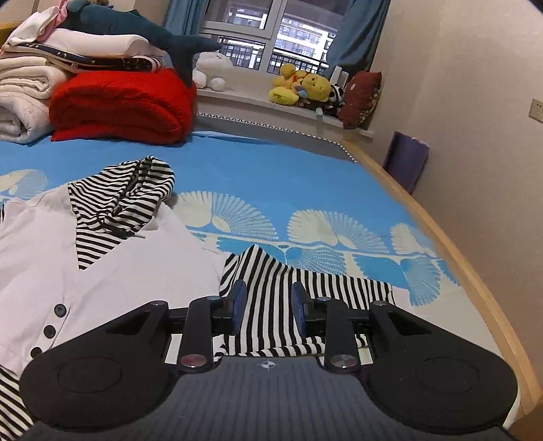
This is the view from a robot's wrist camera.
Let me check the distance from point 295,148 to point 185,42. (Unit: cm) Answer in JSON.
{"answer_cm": 66}

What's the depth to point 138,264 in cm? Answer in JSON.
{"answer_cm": 38}

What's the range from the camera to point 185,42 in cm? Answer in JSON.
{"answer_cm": 74}

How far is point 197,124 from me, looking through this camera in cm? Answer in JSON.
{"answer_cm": 107}

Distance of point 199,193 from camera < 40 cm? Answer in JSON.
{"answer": false}

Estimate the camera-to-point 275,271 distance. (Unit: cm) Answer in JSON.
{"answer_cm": 43}

